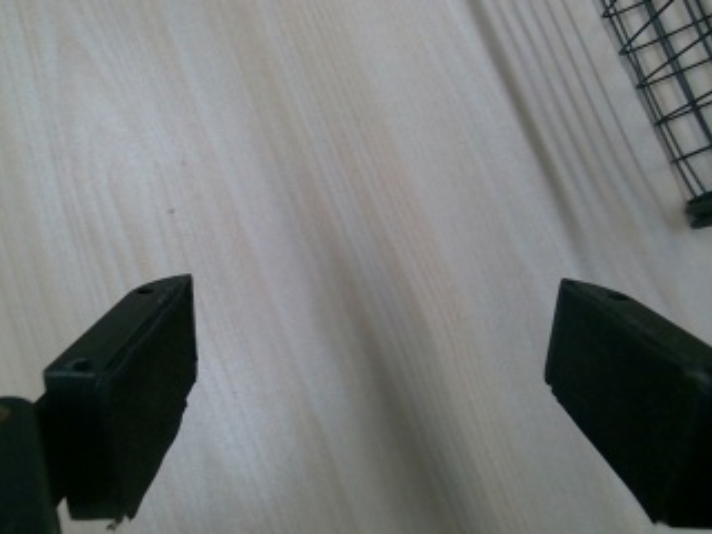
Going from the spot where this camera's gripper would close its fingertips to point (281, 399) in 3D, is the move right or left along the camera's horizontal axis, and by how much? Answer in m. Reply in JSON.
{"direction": "left", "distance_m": 0.026}

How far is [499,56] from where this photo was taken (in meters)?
0.17

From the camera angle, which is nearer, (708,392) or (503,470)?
(708,392)

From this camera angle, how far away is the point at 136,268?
0.16 m

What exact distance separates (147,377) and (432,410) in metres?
0.11

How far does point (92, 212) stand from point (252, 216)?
5.8 cm

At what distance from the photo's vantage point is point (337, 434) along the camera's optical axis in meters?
0.16

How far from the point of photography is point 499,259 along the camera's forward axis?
0.16 m

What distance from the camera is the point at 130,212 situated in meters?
0.16

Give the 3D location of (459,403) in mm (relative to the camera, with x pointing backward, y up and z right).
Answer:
(-159, -44, 33)

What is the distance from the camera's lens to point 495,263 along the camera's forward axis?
16.1cm

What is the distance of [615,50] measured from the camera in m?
0.16

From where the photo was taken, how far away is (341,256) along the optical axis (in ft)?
0.53

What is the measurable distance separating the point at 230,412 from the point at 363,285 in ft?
0.20

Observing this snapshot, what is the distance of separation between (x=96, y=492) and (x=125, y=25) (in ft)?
0.54

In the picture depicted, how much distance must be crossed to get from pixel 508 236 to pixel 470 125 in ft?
0.13

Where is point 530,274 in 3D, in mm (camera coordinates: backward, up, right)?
(-161, -3, 56)

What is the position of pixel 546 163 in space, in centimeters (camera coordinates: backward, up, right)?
(-16.3, 3.4, 6.2)

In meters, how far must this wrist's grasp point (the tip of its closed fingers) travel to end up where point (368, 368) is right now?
0.06

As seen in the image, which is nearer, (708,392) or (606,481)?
(708,392)

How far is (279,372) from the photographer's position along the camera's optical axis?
0.527 ft

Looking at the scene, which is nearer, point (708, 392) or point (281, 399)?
point (708, 392)

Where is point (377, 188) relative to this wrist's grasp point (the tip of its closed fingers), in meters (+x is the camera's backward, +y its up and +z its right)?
(-0.051, 0.033, 0.006)

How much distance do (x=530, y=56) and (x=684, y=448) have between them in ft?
0.45

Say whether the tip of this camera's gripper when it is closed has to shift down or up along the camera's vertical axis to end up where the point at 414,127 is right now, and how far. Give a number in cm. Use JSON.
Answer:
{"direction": "up", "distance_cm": 5.3}
